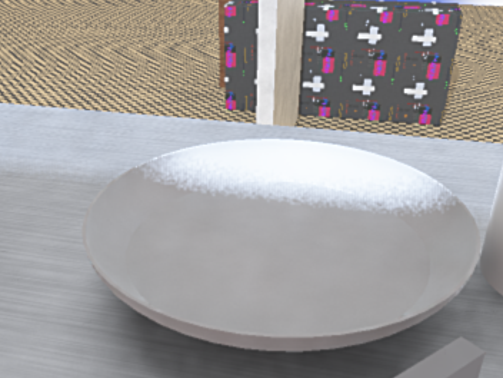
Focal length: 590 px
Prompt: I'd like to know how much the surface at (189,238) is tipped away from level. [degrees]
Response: 0 deg

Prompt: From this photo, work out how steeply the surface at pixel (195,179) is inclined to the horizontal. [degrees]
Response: 38 deg

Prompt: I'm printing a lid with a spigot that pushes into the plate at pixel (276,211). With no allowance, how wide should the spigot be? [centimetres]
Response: 17.9 cm

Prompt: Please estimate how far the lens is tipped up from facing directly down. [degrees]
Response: 64 deg

